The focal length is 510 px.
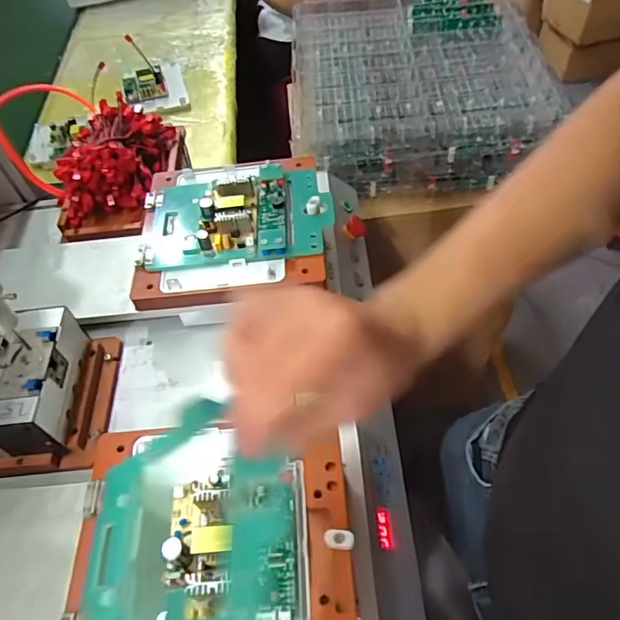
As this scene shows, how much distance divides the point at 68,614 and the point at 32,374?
0.639ft

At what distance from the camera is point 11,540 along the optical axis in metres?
0.42

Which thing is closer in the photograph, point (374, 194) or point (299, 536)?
point (299, 536)

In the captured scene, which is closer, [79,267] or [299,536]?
[299,536]

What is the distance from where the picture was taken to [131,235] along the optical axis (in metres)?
0.62

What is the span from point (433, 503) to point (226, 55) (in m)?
1.18

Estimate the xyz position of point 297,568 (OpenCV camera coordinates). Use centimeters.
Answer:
(-0.8, 17.8, 35.5)

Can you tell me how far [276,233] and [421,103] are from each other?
0.37 meters

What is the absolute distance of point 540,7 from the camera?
222.3 cm

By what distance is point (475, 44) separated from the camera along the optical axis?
83.6 cm

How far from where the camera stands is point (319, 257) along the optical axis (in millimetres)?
523

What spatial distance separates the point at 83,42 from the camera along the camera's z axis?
1188 mm

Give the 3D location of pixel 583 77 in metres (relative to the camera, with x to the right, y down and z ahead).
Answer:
(1.192, -1.013, 2.240)

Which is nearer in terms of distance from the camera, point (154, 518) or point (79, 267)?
point (154, 518)

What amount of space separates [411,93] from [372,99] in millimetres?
59

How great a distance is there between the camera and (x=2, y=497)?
17.43 inches

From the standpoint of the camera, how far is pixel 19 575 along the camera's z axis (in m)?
0.41

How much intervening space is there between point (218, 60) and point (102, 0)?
0.41 m

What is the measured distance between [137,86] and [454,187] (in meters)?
0.70

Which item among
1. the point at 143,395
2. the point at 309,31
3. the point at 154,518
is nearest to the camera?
the point at 154,518

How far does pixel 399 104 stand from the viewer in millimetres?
759

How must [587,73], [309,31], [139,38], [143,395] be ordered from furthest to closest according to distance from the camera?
[587,73] > [139,38] > [309,31] > [143,395]

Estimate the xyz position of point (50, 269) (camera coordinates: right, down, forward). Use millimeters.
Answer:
(-299, -46, 594)
